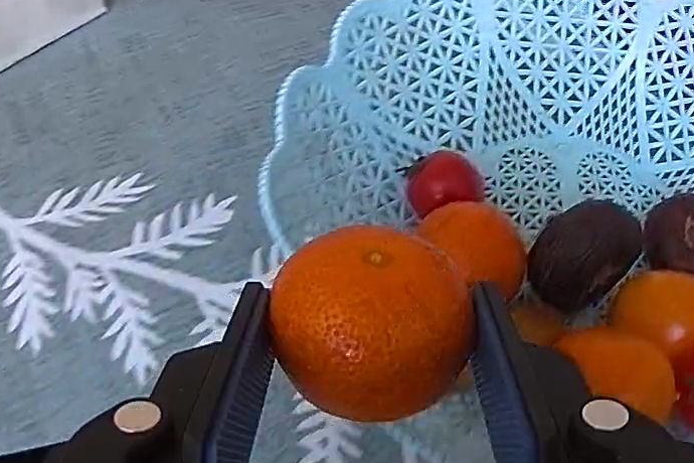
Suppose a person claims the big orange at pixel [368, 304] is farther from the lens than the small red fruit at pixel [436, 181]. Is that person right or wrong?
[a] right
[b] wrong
b
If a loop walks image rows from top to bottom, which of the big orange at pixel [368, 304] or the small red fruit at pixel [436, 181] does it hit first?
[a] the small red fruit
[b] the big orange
a
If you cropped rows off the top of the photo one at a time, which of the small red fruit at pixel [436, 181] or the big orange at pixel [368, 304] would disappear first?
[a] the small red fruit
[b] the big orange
a
